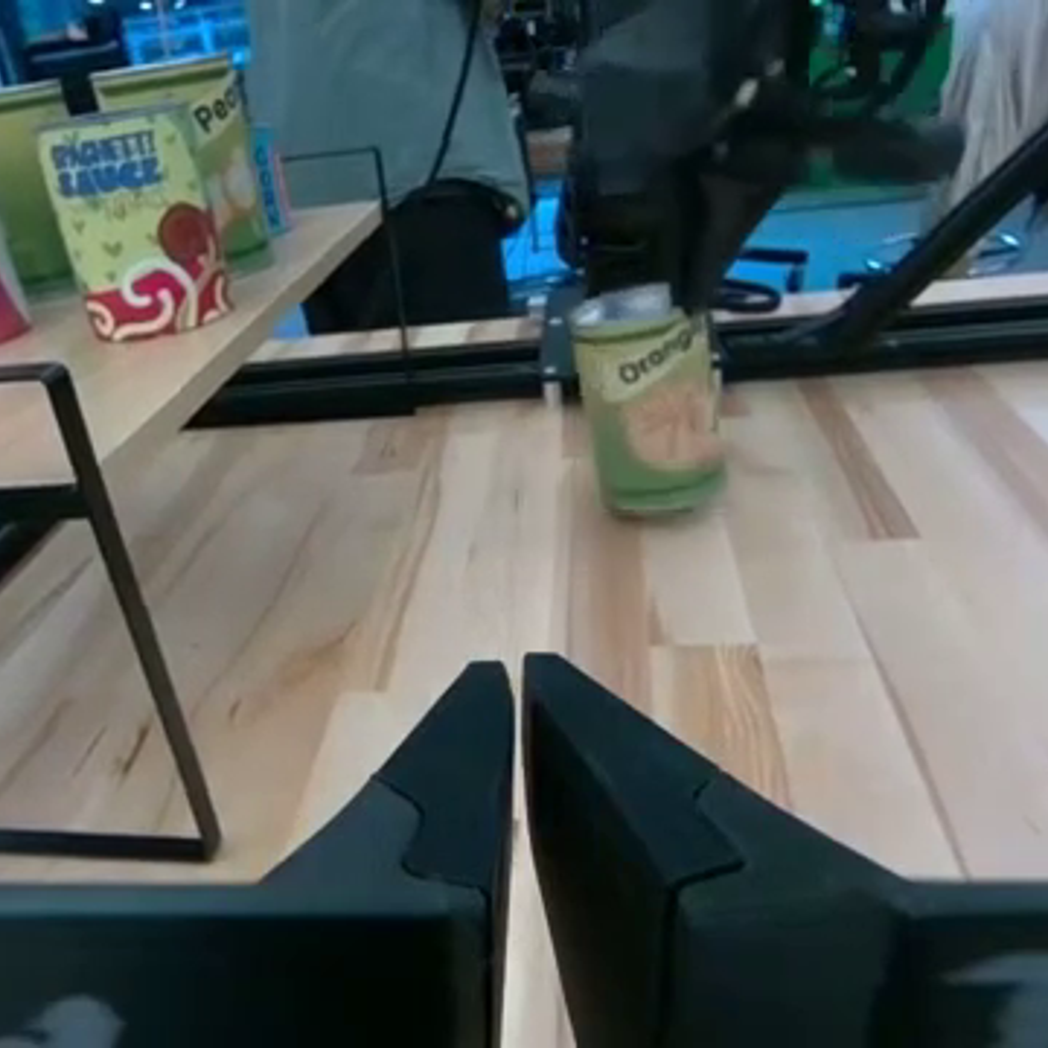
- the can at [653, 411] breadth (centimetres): 7
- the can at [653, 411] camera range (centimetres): 47
